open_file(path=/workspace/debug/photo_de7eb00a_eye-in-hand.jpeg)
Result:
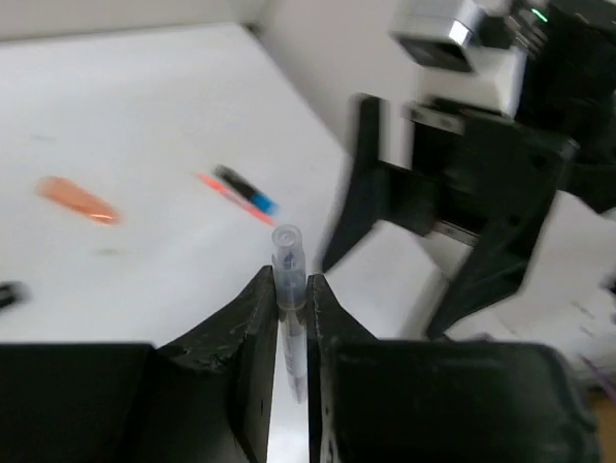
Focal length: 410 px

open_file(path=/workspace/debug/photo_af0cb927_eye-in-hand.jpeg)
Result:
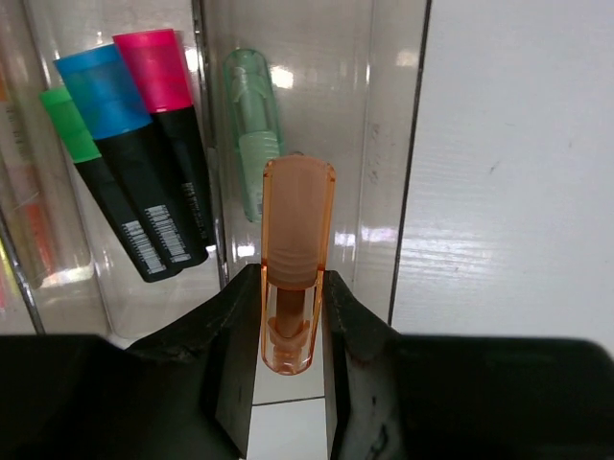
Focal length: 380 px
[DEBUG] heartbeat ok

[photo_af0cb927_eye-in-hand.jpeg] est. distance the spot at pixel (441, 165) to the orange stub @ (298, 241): 12.7 centimetres
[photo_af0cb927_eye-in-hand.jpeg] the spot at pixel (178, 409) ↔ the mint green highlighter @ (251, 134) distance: 14.6 centimetres
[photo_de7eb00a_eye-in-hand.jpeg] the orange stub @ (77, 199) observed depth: 47.7 centimetres
